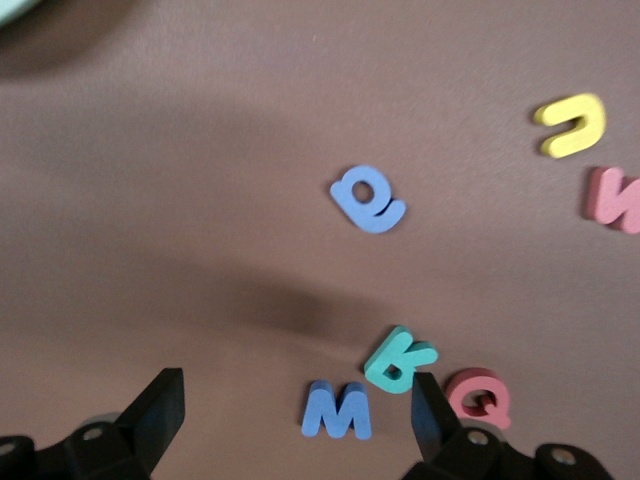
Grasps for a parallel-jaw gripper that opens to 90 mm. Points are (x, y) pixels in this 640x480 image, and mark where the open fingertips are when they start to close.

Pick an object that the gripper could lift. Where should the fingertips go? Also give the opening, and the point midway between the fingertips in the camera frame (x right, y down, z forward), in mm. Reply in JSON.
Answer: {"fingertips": [[440, 414], [524, 379]], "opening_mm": 48, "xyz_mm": [86, 83, 208]}

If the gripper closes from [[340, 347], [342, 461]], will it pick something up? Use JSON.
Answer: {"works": true}

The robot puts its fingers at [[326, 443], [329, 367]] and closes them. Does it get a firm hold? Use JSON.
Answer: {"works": true}

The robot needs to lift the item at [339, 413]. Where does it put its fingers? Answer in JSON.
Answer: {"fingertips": [[284, 404], [390, 410]]}

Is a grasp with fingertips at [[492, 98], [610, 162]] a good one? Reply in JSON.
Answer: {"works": false, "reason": "blocked"}

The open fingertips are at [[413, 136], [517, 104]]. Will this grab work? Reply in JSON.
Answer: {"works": false, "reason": "misses"}

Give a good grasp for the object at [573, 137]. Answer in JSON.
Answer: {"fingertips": [[515, 143], [622, 104]]}

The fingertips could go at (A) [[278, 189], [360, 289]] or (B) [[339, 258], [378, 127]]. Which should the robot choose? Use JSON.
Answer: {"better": "B", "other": "misses"}

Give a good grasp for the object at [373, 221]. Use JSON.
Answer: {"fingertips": [[328, 227], [408, 168]]}

